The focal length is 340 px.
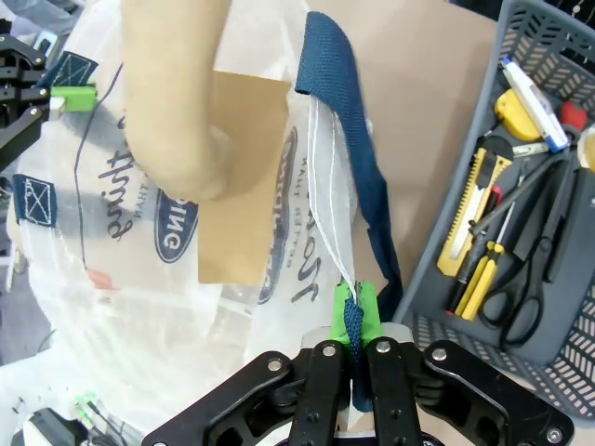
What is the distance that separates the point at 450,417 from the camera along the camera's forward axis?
9.0 cm

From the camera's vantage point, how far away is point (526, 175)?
0.866 feet

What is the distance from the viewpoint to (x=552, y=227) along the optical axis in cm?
25.2

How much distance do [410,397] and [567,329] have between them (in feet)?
1.057

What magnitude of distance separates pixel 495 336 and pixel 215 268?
0.270m

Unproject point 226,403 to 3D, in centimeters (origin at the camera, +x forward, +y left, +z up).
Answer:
(8.3, 1.8, -4.6)

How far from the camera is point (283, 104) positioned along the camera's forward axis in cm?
23.7

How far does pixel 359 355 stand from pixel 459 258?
0.698ft

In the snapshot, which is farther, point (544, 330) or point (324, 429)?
point (544, 330)

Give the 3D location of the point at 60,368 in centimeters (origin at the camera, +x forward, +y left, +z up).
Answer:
(57.4, 50.3, -29.4)

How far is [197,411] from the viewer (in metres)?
0.080

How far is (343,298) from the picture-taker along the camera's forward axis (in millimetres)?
132

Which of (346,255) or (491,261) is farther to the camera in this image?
(491,261)

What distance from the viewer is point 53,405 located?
20.91 inches

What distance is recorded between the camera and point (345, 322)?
0.121 meters

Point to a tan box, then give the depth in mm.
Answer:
(249, 186), 245 mm

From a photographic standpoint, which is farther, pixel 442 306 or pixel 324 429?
pixel 442 306

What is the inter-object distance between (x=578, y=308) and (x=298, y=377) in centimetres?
34.4
